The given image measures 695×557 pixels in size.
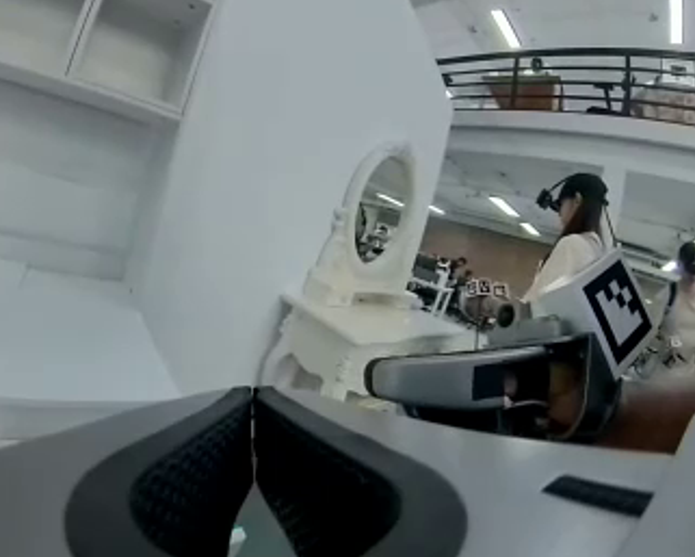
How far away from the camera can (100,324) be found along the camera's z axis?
0.601 metres

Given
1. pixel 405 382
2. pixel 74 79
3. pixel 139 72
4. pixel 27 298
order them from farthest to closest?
1. pixel 139 72
2. pixel 27 298
3. pixel 74 79
4. pixel 405 382

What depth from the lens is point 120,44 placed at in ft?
2.029

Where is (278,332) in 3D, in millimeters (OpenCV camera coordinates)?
(-306, 252, 1479)

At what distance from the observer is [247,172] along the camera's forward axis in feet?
3.539

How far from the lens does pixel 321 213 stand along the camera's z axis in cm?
143.2

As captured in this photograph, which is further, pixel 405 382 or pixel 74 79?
pixel 74 79

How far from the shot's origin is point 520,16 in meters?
4.580

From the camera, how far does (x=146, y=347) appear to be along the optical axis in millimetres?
610

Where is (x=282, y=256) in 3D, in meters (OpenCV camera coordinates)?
(-0.265, -0.087, 1.342)

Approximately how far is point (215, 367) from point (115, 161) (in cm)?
90.2

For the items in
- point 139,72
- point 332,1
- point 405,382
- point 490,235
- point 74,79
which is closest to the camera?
point 405,382

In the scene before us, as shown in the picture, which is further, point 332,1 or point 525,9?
point 525,9

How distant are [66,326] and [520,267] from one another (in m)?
7.791

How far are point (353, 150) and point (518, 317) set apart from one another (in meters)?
1.366

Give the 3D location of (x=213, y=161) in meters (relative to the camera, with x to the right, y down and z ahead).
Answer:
(-0.430, -0.384, 0.963)

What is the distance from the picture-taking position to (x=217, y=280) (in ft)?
3.731

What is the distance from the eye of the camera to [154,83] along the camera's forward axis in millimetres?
735

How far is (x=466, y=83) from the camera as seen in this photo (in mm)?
4169

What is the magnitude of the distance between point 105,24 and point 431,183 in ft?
6.206

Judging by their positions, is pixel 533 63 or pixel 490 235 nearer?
pixel 533 63

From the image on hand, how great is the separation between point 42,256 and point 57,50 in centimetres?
59.6

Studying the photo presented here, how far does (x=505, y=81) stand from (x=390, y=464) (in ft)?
16.308
